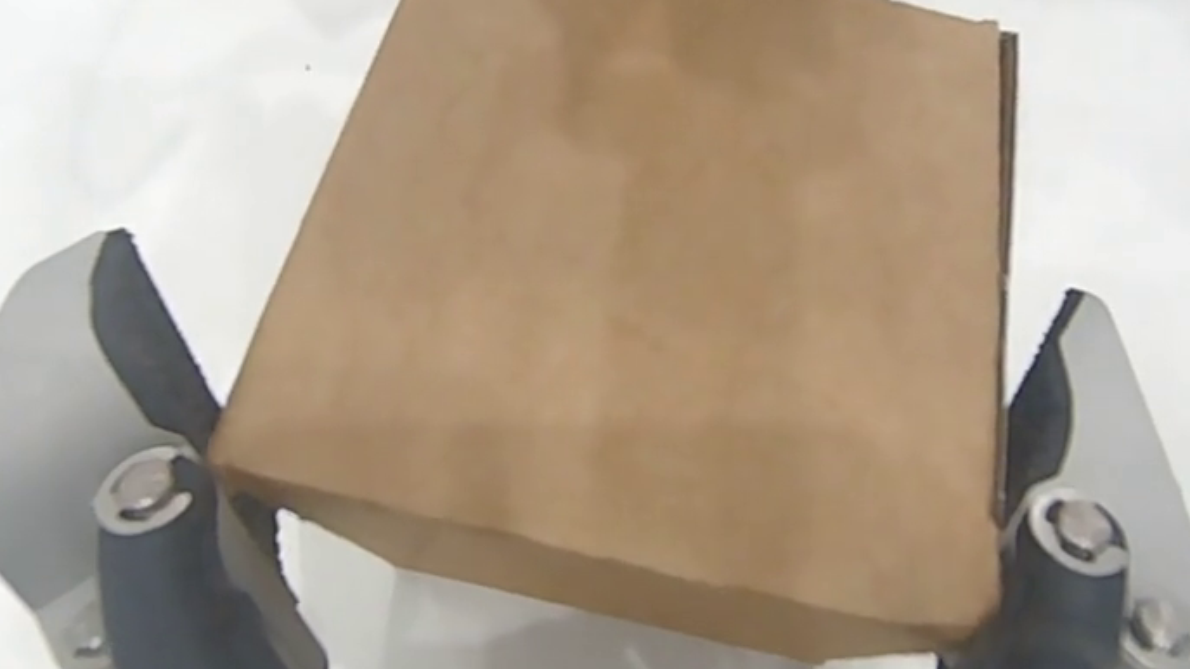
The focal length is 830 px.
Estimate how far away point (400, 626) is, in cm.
15.0
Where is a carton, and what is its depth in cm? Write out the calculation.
Location: (646, 300)
Opposite edges: (310, 205), (1000, 367)
Apparent size = sqrt((1000 - 310)**2 + (367 - 205)**2) = 709 px
True size ~ 8.1 cm
Depth = focal length * true size / apparent size = 830 * 8.1 / 709 = 9.5 cm
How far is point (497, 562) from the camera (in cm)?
9.5
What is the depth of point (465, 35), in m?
0.11
